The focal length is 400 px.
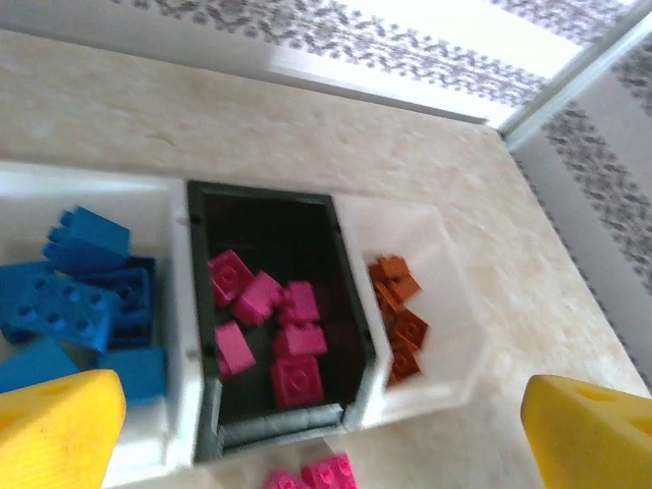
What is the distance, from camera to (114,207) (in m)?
0.272

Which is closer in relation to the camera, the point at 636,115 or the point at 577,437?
the point at 577,437

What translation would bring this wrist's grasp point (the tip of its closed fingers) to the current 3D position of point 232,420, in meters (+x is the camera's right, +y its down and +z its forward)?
(-0.055, 0.073, 0.154)

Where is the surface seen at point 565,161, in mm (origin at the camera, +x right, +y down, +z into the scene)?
(439, -154, 707)

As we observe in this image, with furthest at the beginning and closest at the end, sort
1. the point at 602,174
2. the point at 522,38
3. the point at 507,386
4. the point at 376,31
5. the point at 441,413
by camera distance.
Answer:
the point at 602,174, the point at 522,38, the point at 376,31, the point at 507,386, the point at 441,413

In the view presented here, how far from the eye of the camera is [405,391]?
0.314 m

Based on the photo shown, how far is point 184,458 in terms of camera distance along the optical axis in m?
0.234

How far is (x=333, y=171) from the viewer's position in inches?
18.72

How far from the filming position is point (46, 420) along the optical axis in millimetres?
69

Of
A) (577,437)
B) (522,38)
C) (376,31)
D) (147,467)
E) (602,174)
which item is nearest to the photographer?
(577,437)

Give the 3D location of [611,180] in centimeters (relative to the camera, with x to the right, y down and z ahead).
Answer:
(47.6, -10.9, 64.5)

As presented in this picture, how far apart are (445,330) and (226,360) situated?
0.205m

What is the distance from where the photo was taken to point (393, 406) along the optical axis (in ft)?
1.019

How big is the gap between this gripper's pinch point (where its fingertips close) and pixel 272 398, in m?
0.233

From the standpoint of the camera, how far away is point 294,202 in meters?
0.320

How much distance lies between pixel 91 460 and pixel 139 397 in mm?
177

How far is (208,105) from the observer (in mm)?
438

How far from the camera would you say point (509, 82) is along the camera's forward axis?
0.671 meters

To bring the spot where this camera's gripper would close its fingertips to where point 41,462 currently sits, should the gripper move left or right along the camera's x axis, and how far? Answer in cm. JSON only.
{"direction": "left", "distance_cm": 4.9}

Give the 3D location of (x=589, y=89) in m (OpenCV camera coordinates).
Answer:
(0.459, -0.270, 0.674)

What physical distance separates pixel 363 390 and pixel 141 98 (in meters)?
0.349

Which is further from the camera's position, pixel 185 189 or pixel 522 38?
pixel 522 38

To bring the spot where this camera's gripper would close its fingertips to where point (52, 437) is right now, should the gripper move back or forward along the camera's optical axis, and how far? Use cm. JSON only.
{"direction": "back", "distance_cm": 2.3}

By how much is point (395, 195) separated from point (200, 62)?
0.289 meters

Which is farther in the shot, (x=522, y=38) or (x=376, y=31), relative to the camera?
(x=522, y=38)

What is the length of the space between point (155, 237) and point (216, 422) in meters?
0.147

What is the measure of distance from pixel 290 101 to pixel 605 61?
1.741 ft
